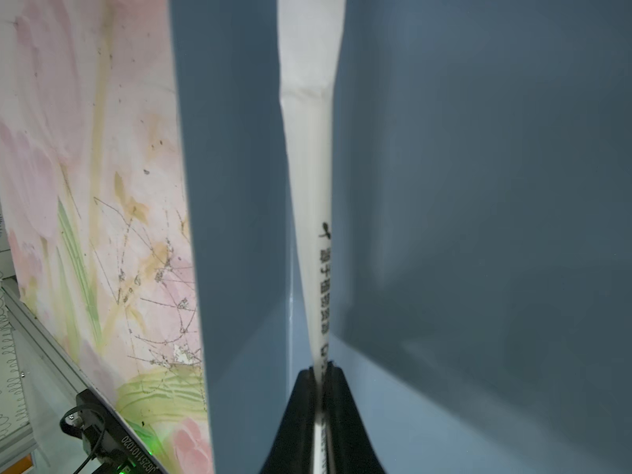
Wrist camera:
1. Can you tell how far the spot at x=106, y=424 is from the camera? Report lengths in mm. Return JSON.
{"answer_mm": 256}
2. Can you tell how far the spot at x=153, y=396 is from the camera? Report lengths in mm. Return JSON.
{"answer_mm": 212}
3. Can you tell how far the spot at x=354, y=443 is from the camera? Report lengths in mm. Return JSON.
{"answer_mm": 63}
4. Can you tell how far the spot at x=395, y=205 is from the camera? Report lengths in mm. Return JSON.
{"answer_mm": 87}
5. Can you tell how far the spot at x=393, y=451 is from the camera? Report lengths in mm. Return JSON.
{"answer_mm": 115}
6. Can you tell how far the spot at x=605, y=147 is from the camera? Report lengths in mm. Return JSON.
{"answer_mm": 62}
